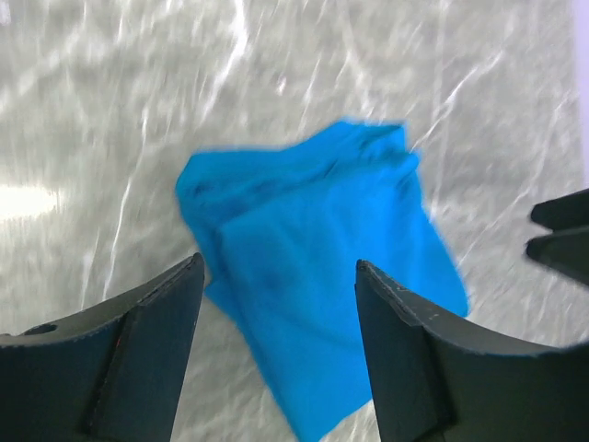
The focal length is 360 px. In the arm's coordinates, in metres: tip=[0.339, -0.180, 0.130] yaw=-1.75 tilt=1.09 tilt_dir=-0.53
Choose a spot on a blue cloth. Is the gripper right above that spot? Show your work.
Blue cloth: pixel (282, 221)
Spot straight below the gripper: (190, 263)
Gap right in the picture ≈ 0.060 m
Gap up in the picture ≈ 0.031 m
Picture right, in the arm's axes = (cos(yaw), sin(yaw)) = (cos(-1.75), sin(-1.75)) = (-0.178, -0.984)
Picture up, in the arm's axes = (-sin(yaw), cos(yaw)) = (0.984, -0.178)
Move = gap right × picture right + gap up × picture up = 0.060 × (-0.178, -0.984) + 0.031 × (0.984, -0.178) = (0.020, -0.065) m
Goal = tip + move = (0.339, -0.180) + (0.020, -0.065) = (0.359, -0.245) m
Distance to move = √(0.020² + (-0.065)²) = 0.068 m
Lined up (within 0.02 m)? 0.068 ≥ 0.02, so no
